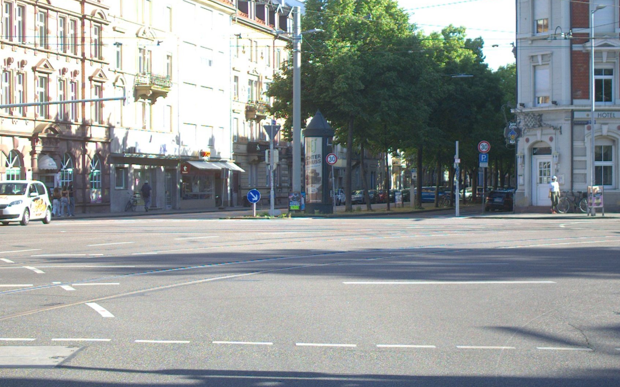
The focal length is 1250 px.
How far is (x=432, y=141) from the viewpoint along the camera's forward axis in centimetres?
7899

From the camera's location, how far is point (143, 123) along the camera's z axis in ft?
262

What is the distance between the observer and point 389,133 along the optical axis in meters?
78.0

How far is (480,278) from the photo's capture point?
59.0 feet

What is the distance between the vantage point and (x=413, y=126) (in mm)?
78005

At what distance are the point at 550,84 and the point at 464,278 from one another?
140 ft

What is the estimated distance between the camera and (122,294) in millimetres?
15047

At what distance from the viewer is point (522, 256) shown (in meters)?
22.5

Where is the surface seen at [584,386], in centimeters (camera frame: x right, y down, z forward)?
(200, 140, 914)

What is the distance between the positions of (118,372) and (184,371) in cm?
55

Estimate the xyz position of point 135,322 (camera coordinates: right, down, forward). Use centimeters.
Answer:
(-174, 127, 1246)

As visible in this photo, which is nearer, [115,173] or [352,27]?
[352,27]

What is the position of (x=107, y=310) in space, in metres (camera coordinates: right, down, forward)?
(-2.17, 1.24, 13.40)

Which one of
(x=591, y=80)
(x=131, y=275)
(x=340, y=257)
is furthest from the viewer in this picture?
(x=591, y=80)

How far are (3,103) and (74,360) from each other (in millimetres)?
55573

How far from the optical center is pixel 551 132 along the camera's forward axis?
5867cm

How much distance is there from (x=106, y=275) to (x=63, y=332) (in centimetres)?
666

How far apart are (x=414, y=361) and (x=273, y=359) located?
114 centimetres

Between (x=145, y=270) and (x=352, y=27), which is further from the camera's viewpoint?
(x=352, y=27)

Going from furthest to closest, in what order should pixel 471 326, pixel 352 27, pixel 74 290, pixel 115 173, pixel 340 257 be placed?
pixel 115 173
pixel 352 27
pixel 340 257
pixel 74 290
pixel 471 326

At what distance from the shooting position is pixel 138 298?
1465 centimetres

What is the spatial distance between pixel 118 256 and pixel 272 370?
43.2ft

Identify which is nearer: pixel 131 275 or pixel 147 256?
pixel 131 275
